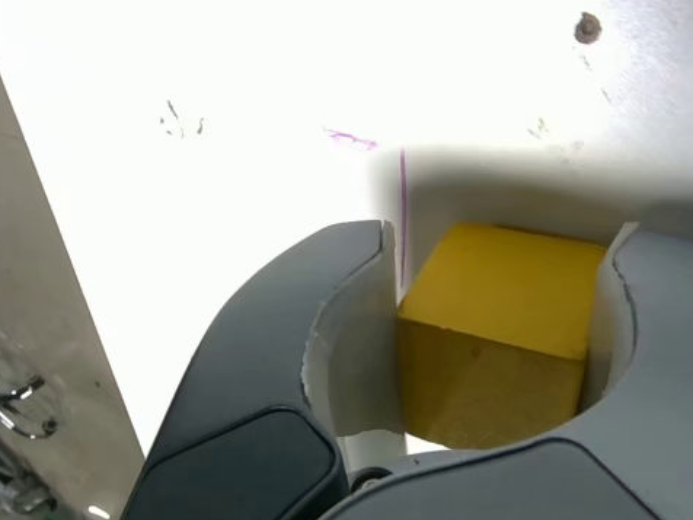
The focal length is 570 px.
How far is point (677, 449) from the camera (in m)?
0.061
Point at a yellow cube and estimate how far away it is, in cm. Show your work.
Position in the image: (495, 309)
Edge pixels: (397, 323), (585, 356)
Span in pixels = sqrt((585 - 397)**2 + (356 - 323)**2) = 191 px
True span ~ 3.7 cm
Depth = focal length * true span / span in pixels = 570 * 3.7 / 191 = 11.0 cm
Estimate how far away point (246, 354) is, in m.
0.084
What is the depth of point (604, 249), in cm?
13.4
